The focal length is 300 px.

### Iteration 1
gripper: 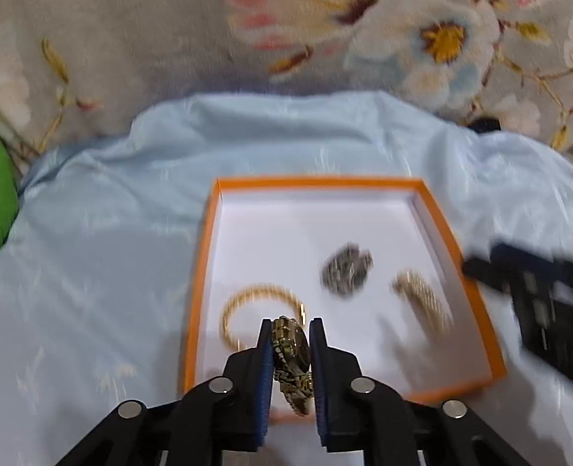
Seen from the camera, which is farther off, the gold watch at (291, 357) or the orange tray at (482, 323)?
The orange tray
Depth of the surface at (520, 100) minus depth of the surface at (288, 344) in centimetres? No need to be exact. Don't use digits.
Twenty-four centimetres

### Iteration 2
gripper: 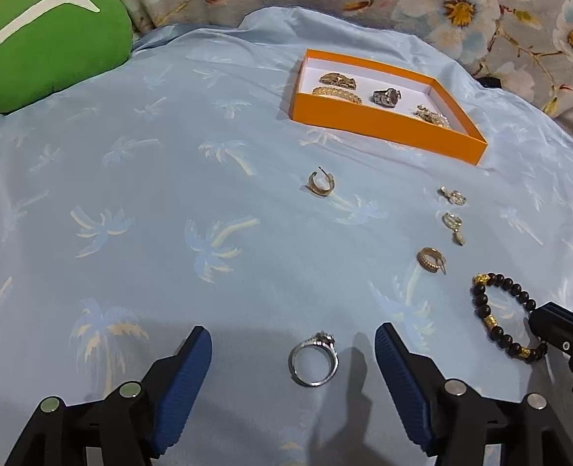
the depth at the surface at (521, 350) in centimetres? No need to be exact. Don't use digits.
Thirteen centimetres

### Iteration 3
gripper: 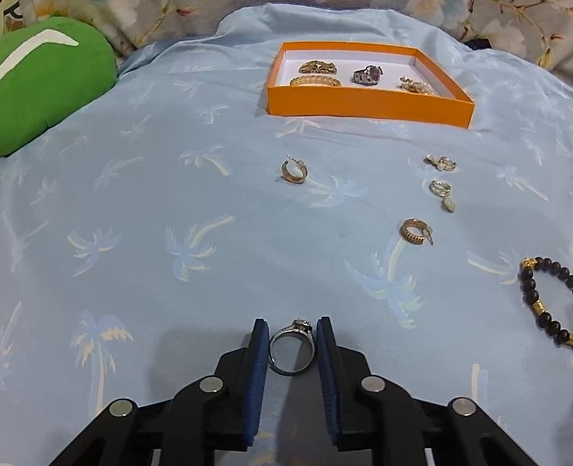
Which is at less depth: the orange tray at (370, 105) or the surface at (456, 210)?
The surface at (456, 210)
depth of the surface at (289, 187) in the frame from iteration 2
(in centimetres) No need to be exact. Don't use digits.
Twenty centimetres
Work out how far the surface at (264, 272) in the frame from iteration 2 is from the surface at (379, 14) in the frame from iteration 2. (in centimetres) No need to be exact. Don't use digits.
Fifty-four centimetres
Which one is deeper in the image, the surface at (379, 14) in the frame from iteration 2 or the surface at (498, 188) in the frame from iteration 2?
The surface at (379, 14) in the frame from iteration 2
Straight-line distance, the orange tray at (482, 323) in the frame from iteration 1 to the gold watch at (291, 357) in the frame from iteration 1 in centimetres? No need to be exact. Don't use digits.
Sixteen centimetres
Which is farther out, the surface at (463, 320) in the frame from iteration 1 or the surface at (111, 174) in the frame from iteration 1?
The surface at (111, 174) in the frame from iteration 1
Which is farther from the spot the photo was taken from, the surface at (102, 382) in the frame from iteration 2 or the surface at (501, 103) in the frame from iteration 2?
The surface at (501, 103) in the frame from iteration 2
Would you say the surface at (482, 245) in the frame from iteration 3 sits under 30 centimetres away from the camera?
Yes
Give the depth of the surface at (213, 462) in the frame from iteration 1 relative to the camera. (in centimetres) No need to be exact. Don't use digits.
Five centimetres
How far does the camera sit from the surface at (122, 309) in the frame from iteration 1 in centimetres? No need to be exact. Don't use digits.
Twenty-one centimetres
